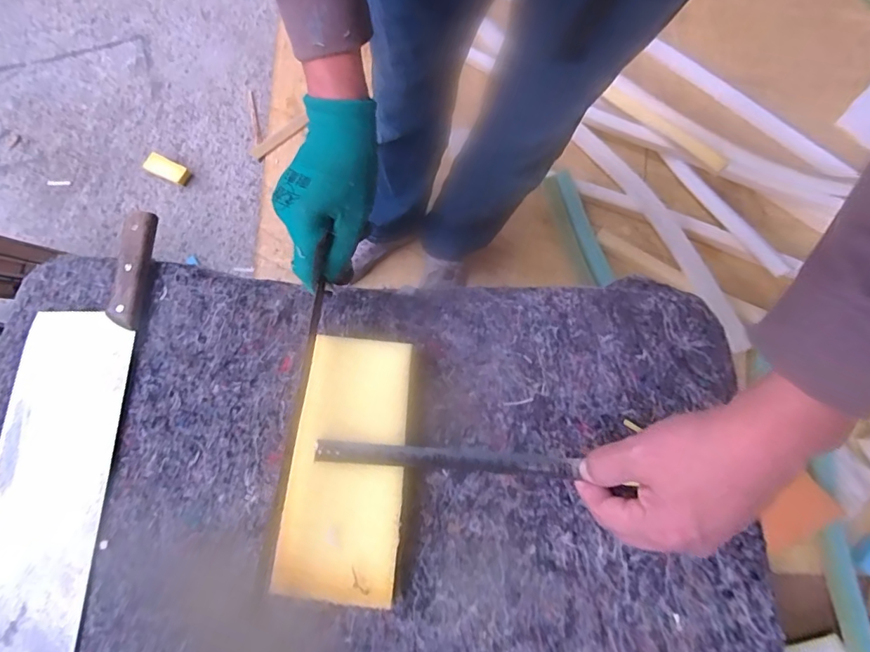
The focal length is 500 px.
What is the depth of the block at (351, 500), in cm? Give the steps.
Endpoints: (361, 338), (330, 602)
Physical span ≈ 22.4 cm
Apparent span = sqrt((361 - 330)^2 + (602 - 338)^2) = 266 px
Distance = focal length * physical span / apparent span = 500 * 22.4 / 266 = 42.1 cm
